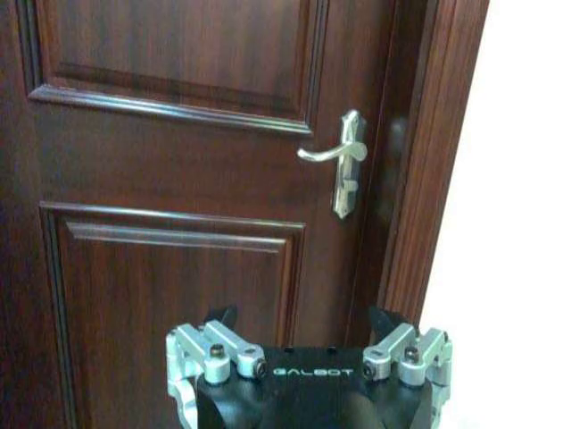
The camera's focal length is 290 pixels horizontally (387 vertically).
* **depth of point column 302, row 141:** 52.9 centimetres
* **estimated 3D distance, point column 21, row 259 to point column 295, row 239:** 50.0 centimetres
* **point column 123, row 273 depth:** 55.1 centimetres
* **point column 136, row 245 distance from viewpoint:** 53.9 centimetres
* **distance from camera to point column 21, row 259:** 52.5 centimetres
* **point column 69, row 256 depth from viewpoint:** 53.4 centimetres
* **range point column 136, row 245 to point column 69, row 256:** 12.2 centimetres
